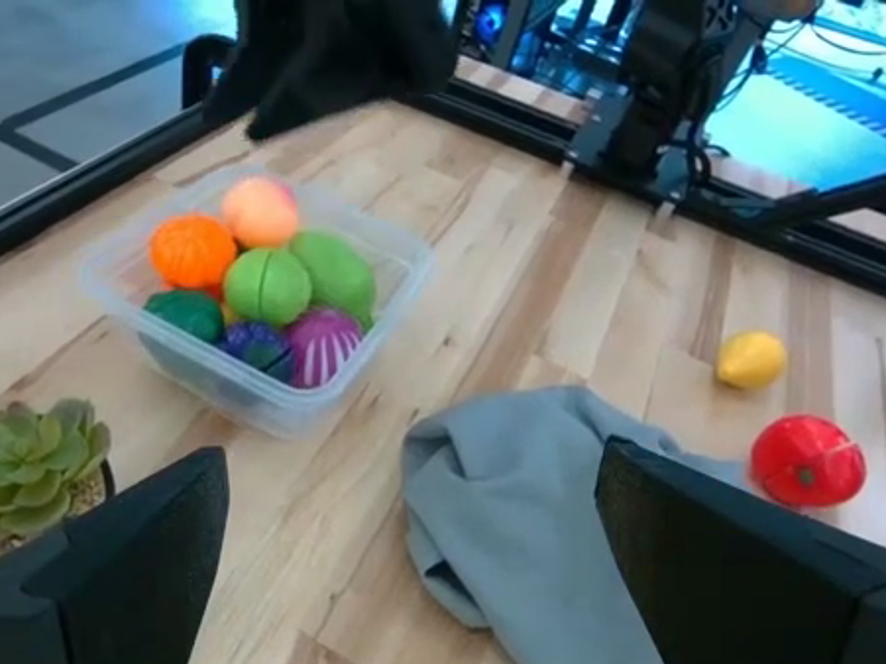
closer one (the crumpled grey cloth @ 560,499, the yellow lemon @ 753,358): The crumpled grey cloth
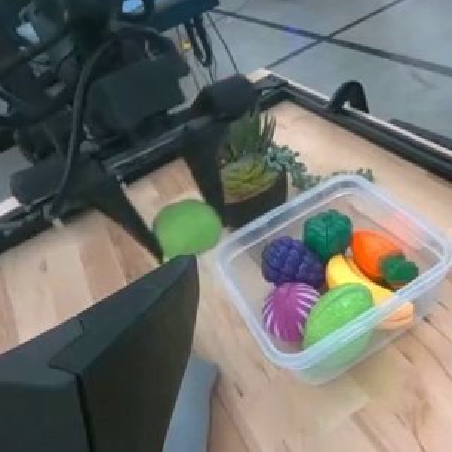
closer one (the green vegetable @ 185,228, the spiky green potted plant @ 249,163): The green vegetable
